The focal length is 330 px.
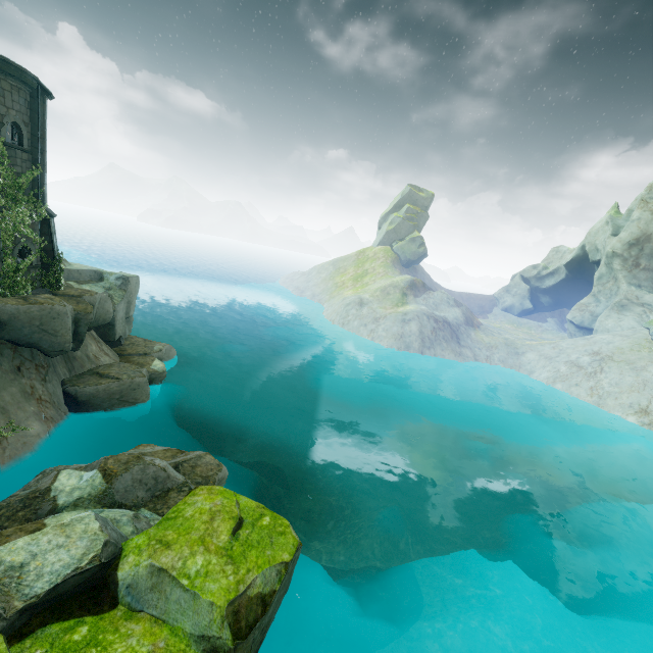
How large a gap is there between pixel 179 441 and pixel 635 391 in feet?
137

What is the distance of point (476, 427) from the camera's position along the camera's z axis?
3228 centimetres

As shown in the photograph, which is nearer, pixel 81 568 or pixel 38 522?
pixel 81 568

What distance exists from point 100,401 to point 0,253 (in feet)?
25.4

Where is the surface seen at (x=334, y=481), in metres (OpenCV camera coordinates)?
(0.57, 11.50, 24.28)

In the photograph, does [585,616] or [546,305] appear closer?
[585,616]

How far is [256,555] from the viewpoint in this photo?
7684 mm

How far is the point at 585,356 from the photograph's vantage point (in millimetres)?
37844

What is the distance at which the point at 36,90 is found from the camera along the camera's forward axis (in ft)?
49.4

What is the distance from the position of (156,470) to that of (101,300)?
1274 centimetres

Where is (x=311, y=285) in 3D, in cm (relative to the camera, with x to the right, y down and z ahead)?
(-305, -853, 6738)

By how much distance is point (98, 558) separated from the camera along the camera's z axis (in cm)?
696

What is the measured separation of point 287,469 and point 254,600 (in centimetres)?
1793

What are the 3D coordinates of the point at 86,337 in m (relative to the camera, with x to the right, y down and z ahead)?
(-13.55, 0.60, 18.41)

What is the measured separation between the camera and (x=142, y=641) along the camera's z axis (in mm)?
6195

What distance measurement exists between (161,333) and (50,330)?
37.3 metres

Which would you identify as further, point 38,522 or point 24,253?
point 24,253

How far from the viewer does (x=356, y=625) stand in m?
10.5

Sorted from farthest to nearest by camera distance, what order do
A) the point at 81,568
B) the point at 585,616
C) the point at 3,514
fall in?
the point at 585,616, the point at 3,514, the point at 81,568

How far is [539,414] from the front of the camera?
3469 cm

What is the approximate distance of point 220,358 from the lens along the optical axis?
127 feet

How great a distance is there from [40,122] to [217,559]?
20.3 meters

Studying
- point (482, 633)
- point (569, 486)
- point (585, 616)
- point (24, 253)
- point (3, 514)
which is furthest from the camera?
point (569, 486)
